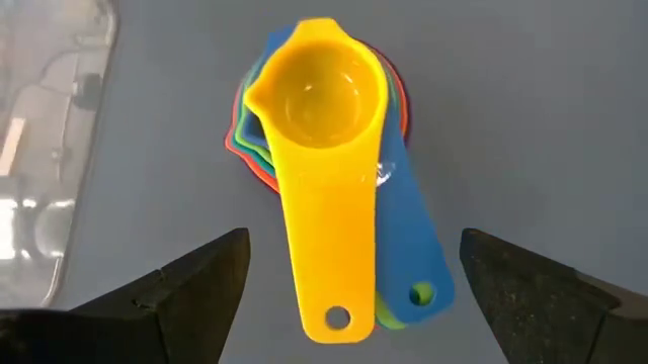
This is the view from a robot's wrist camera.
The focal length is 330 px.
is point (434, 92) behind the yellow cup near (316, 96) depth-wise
yes
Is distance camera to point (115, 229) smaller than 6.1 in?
no
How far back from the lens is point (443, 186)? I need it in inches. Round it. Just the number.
8
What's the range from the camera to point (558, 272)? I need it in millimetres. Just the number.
73
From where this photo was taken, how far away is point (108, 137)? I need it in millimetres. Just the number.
214
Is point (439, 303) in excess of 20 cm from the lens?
no
